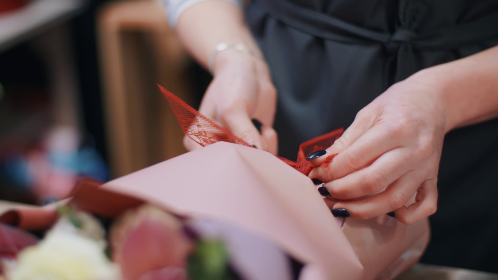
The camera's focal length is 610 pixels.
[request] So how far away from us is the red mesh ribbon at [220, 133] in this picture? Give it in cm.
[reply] about 56.3 cm
